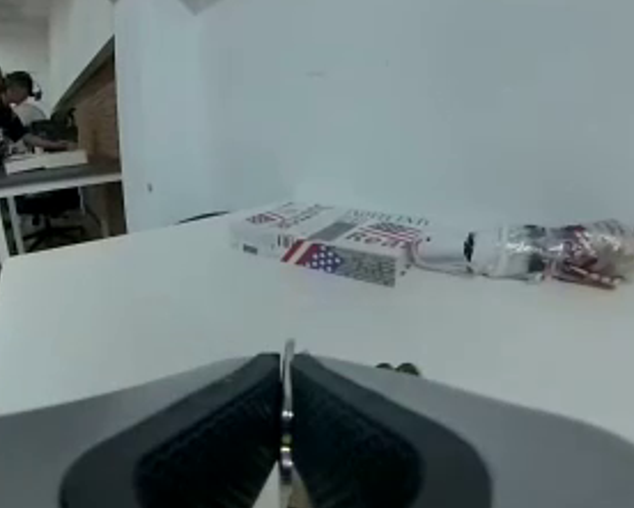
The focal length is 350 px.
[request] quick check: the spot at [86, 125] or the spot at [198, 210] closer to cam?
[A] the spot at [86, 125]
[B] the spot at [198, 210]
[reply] B
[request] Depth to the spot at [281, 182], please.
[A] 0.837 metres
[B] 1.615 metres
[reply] A
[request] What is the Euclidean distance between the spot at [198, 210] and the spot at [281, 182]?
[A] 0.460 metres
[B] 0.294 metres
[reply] A
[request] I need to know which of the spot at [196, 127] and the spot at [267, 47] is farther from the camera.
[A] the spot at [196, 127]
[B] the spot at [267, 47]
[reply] A
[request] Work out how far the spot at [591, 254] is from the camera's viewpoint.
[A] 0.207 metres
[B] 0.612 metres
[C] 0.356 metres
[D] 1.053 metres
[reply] C
